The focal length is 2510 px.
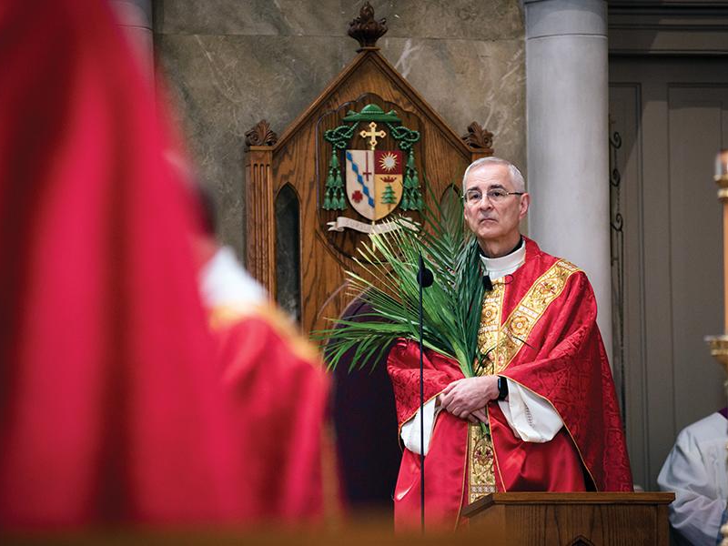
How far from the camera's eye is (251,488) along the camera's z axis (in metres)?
1.76

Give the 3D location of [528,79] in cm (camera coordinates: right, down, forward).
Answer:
(90, -106, 1370)

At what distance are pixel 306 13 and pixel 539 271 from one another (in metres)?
3.15

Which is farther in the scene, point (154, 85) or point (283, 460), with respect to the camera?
point (154, 85)

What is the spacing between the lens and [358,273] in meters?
13.0

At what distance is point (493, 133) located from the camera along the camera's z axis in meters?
13.7

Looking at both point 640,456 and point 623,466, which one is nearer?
point 623,466

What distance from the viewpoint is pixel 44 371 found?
1570 mm

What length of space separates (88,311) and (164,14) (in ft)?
38.4

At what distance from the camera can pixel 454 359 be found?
10.3 m

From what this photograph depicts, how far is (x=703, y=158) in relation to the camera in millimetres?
14704

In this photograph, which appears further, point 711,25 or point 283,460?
point 711,25

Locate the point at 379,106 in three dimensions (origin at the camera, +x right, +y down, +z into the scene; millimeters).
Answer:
(83, -863, 13045)

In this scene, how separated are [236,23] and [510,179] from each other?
2.99 meters

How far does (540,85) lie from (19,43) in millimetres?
11960

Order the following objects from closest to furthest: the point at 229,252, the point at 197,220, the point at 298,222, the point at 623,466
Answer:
the point at 197,220 < the point at 229,252 < the point at 623,466 < the point at 298,222

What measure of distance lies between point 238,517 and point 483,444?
8.57 meters

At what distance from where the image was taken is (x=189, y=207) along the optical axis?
71.6 inches

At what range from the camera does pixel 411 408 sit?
1022cm

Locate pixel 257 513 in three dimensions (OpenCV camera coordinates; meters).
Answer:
(-0.07, 0.17, 1.76)

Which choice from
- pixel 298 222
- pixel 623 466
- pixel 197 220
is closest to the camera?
pixel 197 220

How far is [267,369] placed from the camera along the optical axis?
2271mm

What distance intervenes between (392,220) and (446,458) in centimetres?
247
